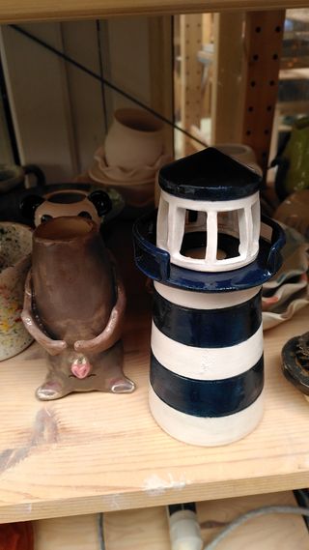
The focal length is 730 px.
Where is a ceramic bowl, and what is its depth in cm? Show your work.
Pixel: (128, 179)
Edges: (89, 169), (154, 186)
Apparent size = sqrt((154 - 89)**2 + (186 - 169)**2) = 67 px
Physical size ~ 9.0 cm
Depth = focal length * physical size / apparent size = 730 * 9.0 / 67 = 98.1 cm
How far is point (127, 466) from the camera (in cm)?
68.5
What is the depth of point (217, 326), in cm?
65.6
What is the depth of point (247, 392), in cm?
69.0
